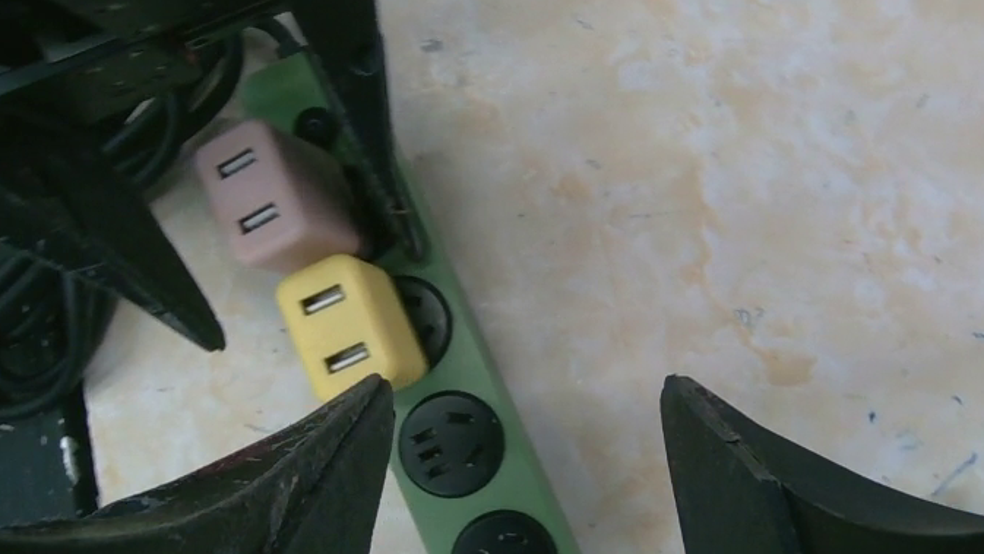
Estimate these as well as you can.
Q: Is the closest approach of the TCP's axis to the yellow plug at 353,335 within 3 centimeters?
A: no
Q: lateral offset of the green power strip at 486,510 from the gripper fingers? (in centimetres) Use signs: + is right.
A: -1.8
Q: How far must I push the gripper forward so the fingertips line up with the yellow plug at 353,335? (in centimetres)
A: 2.7
Q: Determine the axial distance between the fingertips and the green power strip at 486,510. (in centimetres)
A: 0.6
